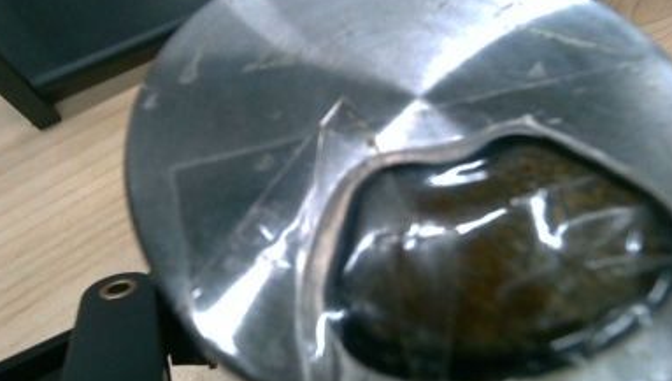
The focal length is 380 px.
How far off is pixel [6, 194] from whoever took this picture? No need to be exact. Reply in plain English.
That's 12 cm.
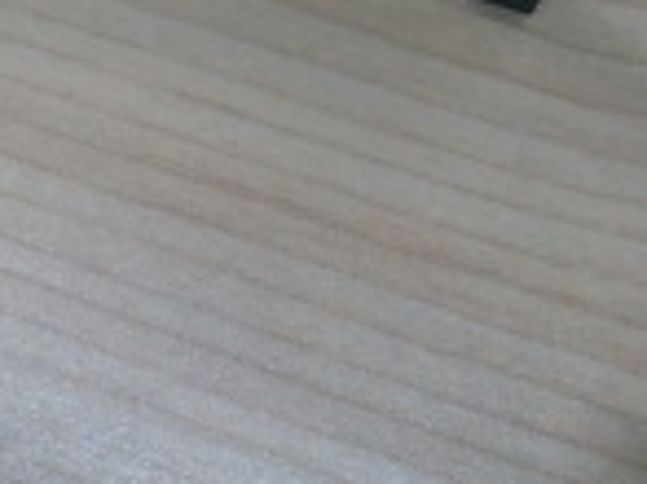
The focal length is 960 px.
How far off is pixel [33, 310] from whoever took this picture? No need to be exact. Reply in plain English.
That's 8 cm.
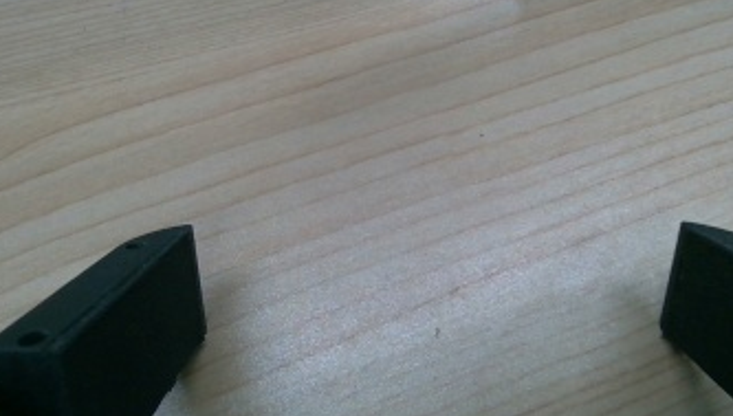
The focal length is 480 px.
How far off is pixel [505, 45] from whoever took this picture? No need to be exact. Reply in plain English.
That's 10 cm.
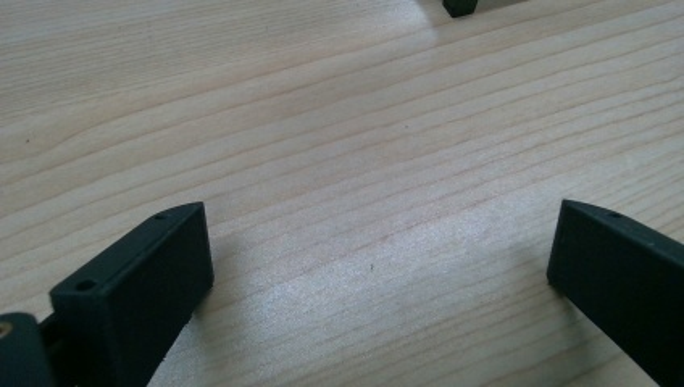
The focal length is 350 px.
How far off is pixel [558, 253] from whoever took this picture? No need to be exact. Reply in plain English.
That's 7 cm.
